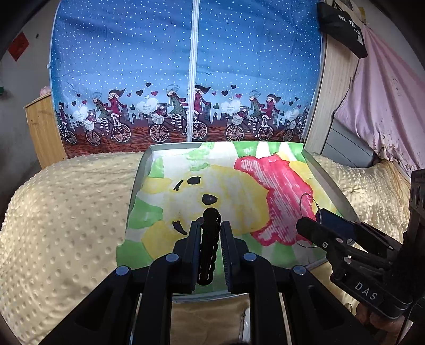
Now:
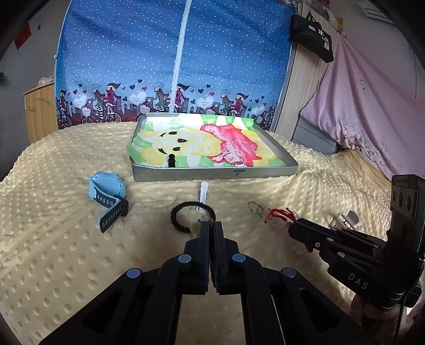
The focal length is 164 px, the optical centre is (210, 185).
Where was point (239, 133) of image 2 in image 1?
[287, 168]
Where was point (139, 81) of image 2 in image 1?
[148, 84]
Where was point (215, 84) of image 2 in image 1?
[242, 84]
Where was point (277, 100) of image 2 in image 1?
[311, 101]
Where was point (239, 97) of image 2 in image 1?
[271, 99]
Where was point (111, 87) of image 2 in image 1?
[114, 95]
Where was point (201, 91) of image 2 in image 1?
[225, 93]
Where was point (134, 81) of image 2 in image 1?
[141, 86]
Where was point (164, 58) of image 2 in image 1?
[176, 54]
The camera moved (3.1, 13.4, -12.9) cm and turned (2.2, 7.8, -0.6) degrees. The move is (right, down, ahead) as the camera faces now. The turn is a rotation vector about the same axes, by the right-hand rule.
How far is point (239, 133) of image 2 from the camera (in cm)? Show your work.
Match in image 1: (287, 168)
Lens distortion: too large to triangulate
Estimated depth ~ 47.0 cm
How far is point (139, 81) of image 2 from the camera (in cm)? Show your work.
Match in image 1: (148, 84)
Lens distortion: too large to triangulate
Estimated depth ~ 67.5 cm
